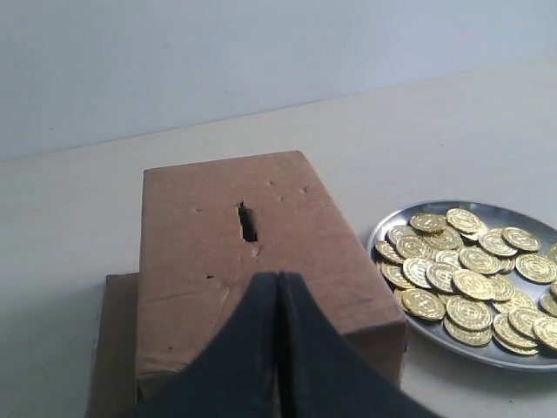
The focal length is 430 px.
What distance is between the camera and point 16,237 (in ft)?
1.462

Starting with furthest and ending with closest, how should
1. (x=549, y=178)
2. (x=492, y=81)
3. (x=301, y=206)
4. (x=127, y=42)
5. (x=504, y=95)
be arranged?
(x=492, y=81) → (x=504, y=95) → (x=127, y=42) → (x=549, y=178) → (x=301, y=206)

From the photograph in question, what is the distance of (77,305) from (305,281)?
0.756 feet

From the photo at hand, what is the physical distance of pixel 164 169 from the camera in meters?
0.344

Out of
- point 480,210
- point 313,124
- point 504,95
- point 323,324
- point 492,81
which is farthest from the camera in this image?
point 492,81

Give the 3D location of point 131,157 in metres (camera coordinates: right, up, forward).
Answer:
(-0.198, 0.045, 0.586)

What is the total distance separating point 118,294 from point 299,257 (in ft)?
0.644

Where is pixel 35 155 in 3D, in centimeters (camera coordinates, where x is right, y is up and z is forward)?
(-33.3, 4.8, 59.6)

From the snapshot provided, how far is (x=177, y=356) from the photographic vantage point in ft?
0.656

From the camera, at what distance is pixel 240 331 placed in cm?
8.4

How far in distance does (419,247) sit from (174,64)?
41.7 centimetres

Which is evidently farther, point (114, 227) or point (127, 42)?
point (127, 42)

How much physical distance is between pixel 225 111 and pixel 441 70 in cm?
42.7

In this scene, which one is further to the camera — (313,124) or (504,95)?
(504,95)

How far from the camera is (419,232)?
424mm

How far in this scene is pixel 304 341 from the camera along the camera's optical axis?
0.265 feet

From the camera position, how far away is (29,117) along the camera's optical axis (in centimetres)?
57.0

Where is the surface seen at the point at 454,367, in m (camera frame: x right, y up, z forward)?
(0.128, -0.128, 0.310)

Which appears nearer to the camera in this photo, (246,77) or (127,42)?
(127,42)

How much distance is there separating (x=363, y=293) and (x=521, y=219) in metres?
0.288

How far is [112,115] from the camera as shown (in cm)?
61.1

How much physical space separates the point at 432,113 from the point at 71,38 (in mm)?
527

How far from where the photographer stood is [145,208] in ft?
0.988
